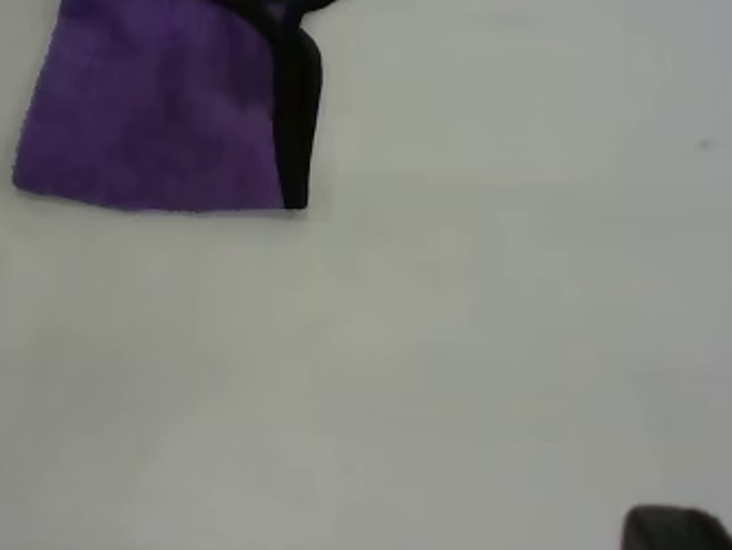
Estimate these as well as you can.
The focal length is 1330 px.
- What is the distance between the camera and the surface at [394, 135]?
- ~0.560 meters
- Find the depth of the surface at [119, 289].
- ~0.515 meters
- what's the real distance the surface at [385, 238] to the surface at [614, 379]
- ~0.103 meters
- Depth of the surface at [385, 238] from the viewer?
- ~0.534 meters
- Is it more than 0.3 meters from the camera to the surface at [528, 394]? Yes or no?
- Yes
